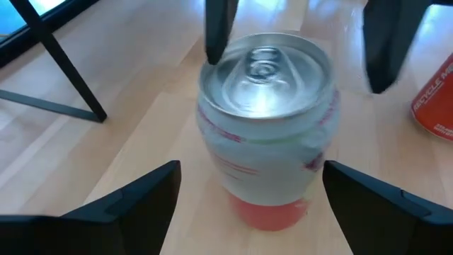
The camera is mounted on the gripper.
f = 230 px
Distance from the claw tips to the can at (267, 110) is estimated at 0.032 m.
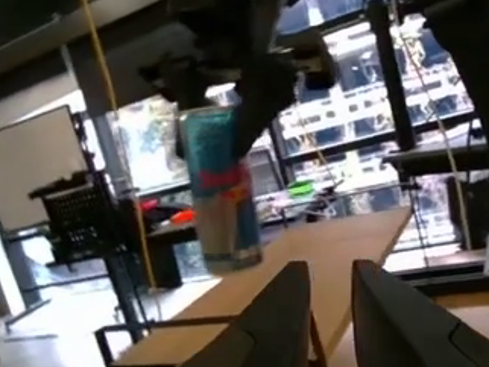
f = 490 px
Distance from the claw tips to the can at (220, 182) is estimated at 0.285 m.
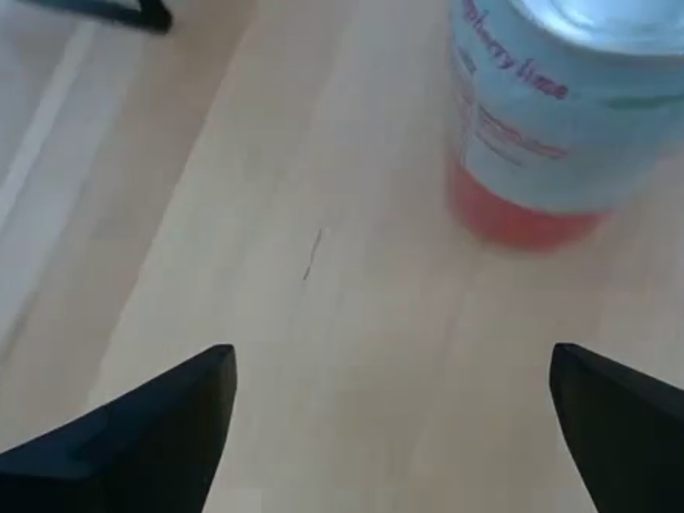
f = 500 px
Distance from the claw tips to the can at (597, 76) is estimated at 0.069 m.
